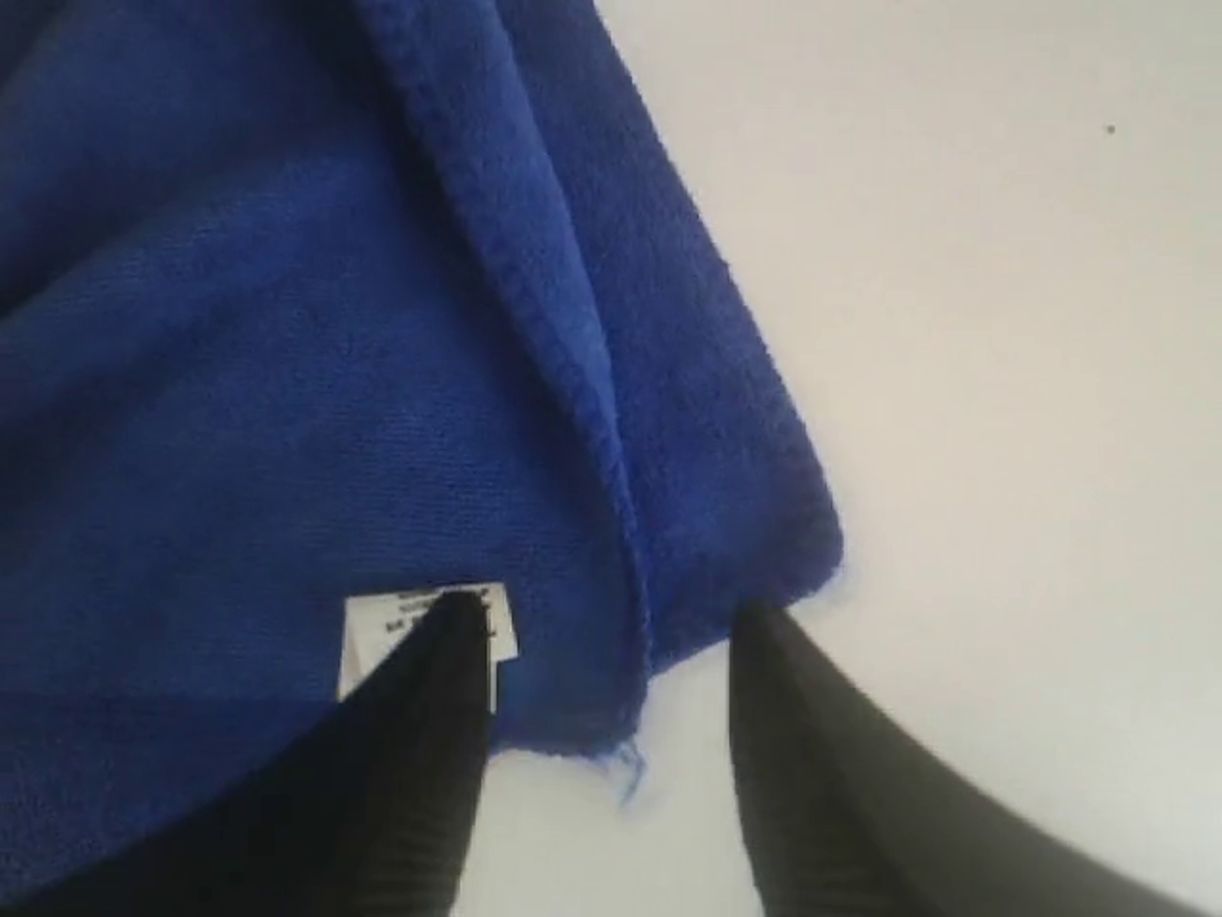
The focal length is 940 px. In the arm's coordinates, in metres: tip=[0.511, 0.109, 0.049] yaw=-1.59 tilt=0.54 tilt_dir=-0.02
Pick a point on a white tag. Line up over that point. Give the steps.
White tag: pixel (373, 640)
Spot straight below the gripper: (599, 650)
Gap right in the image ≈ -0.037 m
Gap up in the image ≈ 0.000 m
Image right, in the arm's axes = (cos(yaw), sin(yaw)) = (cos(-1.59), sin(-1.59)) = (-0.019, -1.000)
Image up, in the arm's axes = (-sin(yaw), cos(yaw)) = (1.000, -0.019)
Move = gap right × image right + gap up × image up = -0.037 × (-0.019, -1.000) + 0.000 × (1.000, -0.019) = (0.001, 0.037) m
Target = tip + move = (0.511, 0.109) + (0.001, 0.037) = (0.512, 0.146) m
Distance to move = √(0.001² + 0.037²) = 0.037 m
Lined up to begin with (within 0.02 m)? 0.037 ≥ 0.02, so no
